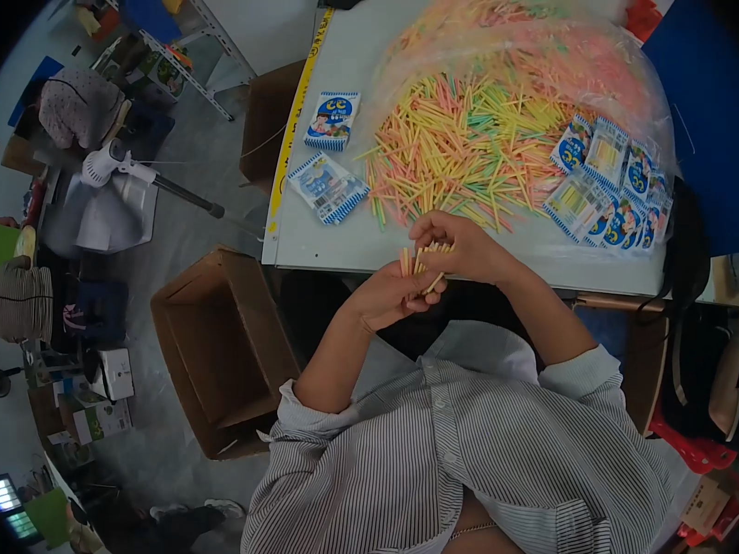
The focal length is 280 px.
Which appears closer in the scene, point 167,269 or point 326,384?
point 326,384

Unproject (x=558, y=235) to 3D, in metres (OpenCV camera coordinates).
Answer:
(0.284, -0.066, 0.355)

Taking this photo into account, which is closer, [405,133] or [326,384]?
[326,384]

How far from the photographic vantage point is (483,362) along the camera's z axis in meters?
0.444

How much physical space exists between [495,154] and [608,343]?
0.604 metres

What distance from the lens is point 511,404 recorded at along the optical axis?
25.9 centimetres

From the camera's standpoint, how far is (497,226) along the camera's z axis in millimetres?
365

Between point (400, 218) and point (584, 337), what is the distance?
28.5 centimetres

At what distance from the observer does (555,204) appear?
351mm

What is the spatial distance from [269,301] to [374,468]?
595 mm

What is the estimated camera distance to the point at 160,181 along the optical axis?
0.495 metres

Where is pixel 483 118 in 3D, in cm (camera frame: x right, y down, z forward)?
(17.2, -24.7, 36.1)

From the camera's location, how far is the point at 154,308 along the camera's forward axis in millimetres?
637

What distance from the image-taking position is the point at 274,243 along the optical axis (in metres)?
0.407

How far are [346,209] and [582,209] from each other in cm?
35.8

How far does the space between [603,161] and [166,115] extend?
6.851ft

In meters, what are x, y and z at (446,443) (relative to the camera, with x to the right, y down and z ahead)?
(0.074, 0.162, 0.235)

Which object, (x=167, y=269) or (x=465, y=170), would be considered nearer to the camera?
(x=465, y=170)

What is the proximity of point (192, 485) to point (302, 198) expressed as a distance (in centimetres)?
176.4

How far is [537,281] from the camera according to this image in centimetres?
24.7

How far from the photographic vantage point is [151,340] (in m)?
1.179
